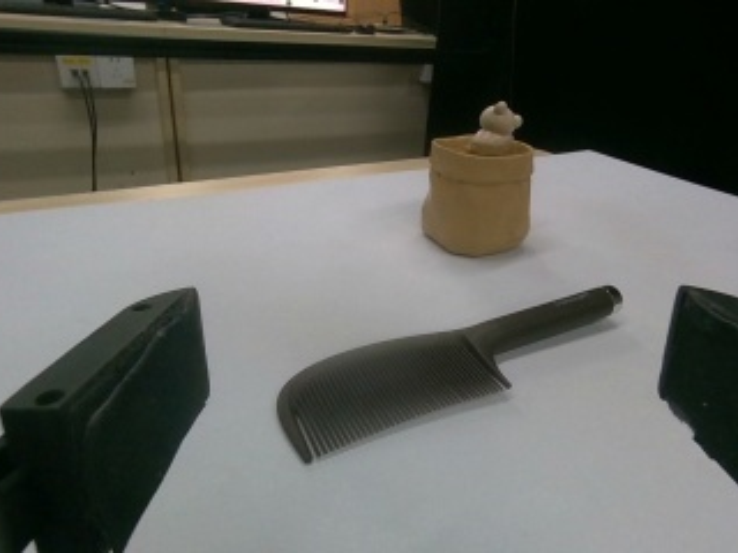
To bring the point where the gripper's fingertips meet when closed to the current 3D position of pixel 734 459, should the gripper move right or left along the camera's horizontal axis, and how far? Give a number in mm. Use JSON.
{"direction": "right", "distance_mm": 45}

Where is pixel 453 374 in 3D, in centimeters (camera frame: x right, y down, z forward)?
(4.1, 4.8, 24.3)

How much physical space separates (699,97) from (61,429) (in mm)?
1330

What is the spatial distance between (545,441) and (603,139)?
1.342 metres

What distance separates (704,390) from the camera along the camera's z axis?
0.082 meters

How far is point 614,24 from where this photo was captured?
1267 mm

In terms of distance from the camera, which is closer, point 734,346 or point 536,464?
point 734,346

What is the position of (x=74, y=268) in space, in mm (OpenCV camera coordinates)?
(-186, -5, 320)

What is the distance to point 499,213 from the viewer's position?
1.189ft

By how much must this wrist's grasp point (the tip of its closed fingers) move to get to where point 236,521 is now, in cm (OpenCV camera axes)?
(-5.9, 8.0, 6.5)

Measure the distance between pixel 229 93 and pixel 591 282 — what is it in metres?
1.384

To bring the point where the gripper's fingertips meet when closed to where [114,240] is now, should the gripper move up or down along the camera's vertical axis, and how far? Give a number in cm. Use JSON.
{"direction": "up", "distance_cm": 3.3}

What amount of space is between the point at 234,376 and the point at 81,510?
185 mm

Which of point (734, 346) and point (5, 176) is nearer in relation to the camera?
point (734, 346)

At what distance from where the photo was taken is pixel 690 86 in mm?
1091

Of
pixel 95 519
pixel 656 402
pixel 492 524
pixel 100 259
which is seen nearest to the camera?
pixel 95 519

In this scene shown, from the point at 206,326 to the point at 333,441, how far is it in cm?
11.0

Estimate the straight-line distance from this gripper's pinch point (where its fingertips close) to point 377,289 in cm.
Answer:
21.3

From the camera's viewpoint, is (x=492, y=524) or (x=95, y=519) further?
(x=492, y=524)

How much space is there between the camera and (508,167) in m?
0.347

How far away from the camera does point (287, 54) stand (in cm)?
148.0

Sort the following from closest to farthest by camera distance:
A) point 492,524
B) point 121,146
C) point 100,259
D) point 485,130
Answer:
point 492,524 < point 100,259 < point 485,130 < point 121,146

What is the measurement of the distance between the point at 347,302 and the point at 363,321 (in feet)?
0.073

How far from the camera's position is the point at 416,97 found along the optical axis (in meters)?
1.842

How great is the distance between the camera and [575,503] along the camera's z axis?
0.633ft

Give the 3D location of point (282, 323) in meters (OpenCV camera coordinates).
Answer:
(-0.049, 0.027, 0.286)

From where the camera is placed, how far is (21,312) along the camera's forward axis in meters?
0.276
